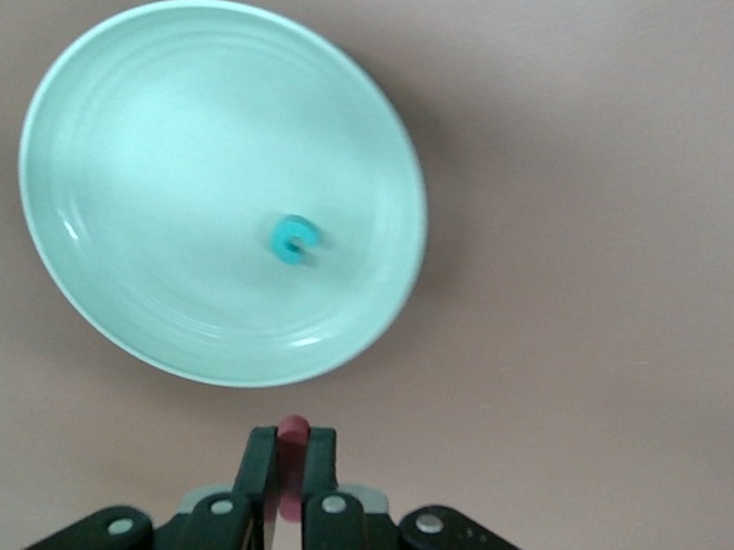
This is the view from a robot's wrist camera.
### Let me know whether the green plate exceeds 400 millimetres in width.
nope

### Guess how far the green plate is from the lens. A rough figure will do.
approximately 286 millimetres

